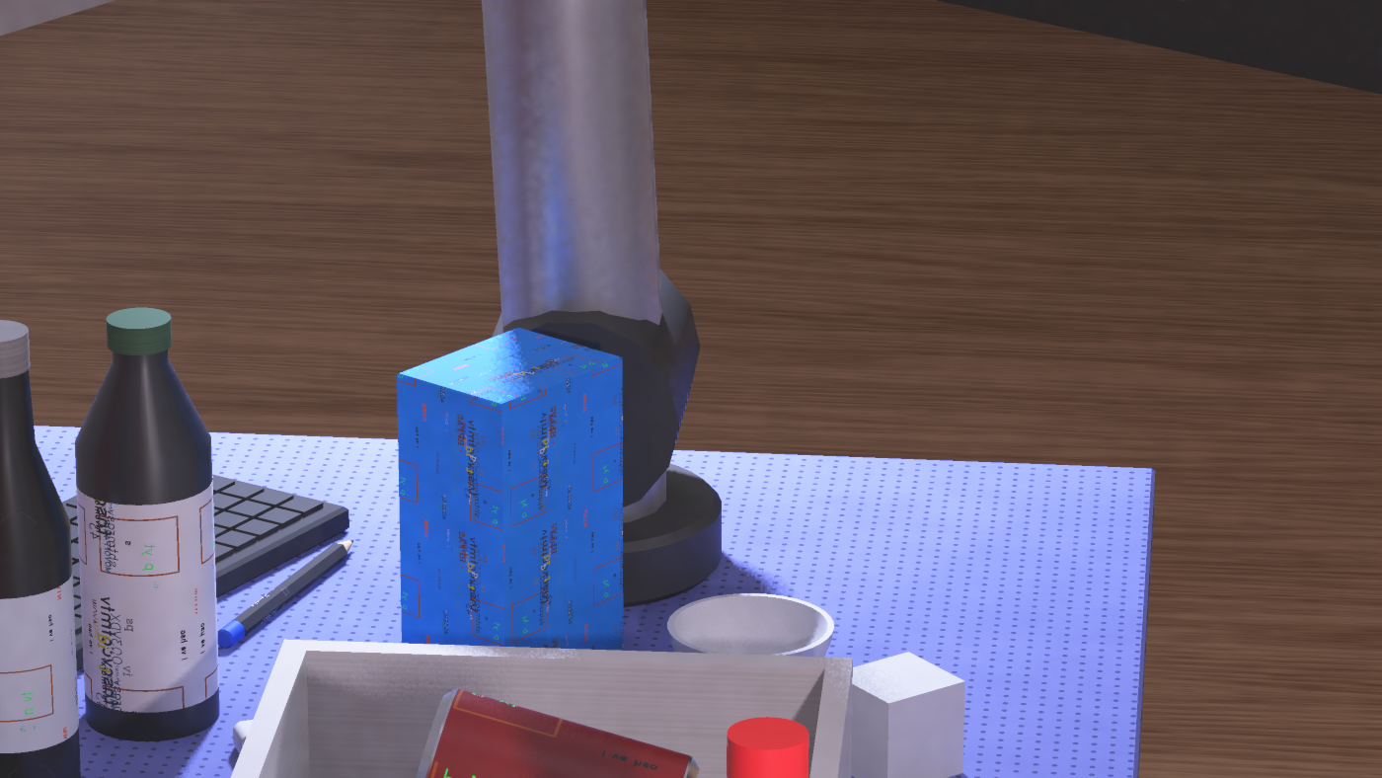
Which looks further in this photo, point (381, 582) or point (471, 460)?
point (381, 582)

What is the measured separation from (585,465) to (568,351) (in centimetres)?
5.6

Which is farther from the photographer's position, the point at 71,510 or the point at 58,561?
the point at 71,510

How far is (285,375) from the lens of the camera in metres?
5.182

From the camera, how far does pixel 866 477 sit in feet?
9.300

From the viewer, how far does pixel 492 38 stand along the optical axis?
102.71 inches

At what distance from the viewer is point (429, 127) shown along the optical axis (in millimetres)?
5944

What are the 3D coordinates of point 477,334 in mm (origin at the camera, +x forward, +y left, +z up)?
(5296, 213, 55)

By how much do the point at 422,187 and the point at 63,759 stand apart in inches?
132.00

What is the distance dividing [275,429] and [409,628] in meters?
2.475

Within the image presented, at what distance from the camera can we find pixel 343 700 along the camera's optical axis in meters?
2.426

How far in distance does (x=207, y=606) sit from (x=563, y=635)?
0.592 ft

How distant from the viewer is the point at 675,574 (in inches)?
105.06

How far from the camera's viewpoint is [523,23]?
101.87 inches

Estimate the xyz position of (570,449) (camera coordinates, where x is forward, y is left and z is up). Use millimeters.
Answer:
(2546, 58, -29)

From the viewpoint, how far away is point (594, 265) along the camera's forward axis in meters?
2.626

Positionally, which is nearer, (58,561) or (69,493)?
(58,561)
